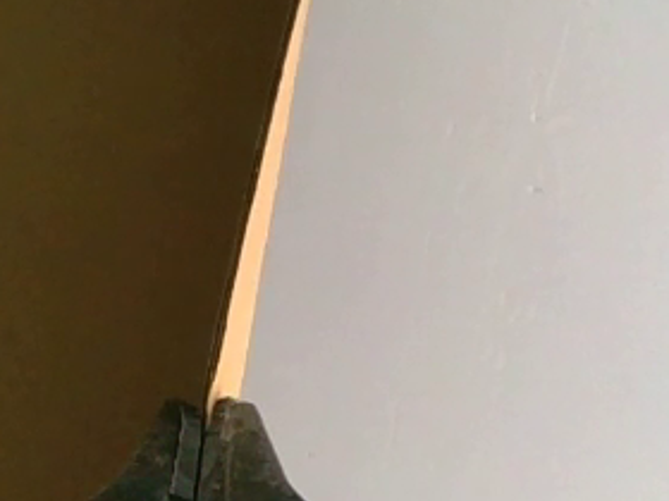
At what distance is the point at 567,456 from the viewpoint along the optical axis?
626 mm

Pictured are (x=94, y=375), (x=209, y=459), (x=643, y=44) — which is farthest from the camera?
(x=643, y=44)

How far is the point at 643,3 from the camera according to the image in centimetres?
58.6

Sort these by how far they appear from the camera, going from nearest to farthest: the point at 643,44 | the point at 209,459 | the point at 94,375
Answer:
the point at 209,459, the point at 94,375, the point at 643,44

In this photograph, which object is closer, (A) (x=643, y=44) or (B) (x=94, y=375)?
(B) (x=94, y=375)

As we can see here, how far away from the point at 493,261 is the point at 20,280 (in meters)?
0.451

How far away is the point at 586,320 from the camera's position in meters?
0.613

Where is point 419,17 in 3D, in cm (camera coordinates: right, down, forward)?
(4.6, -13.0, 59.1)

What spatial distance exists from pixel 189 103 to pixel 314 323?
43.9 cm

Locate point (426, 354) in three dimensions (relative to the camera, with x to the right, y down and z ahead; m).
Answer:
(0.053, 0.062, 0.620)

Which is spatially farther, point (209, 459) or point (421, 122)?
point (421, 122)

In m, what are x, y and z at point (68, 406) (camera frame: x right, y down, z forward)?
(-0.048, 0.028, 0.183)

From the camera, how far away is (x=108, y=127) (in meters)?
0.186

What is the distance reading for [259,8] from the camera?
0.188 meters

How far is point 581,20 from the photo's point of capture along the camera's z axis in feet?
1.931

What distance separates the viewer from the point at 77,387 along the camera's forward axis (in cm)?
18.3

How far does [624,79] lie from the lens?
59.2 centimetres

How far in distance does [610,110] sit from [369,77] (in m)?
0.136

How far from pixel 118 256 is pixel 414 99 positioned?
1.411ft

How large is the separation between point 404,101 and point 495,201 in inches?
3.05

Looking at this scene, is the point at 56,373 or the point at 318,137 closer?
the point at 56,373

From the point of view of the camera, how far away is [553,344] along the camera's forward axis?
61.6 centimetres

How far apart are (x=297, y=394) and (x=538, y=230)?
17.2 cm
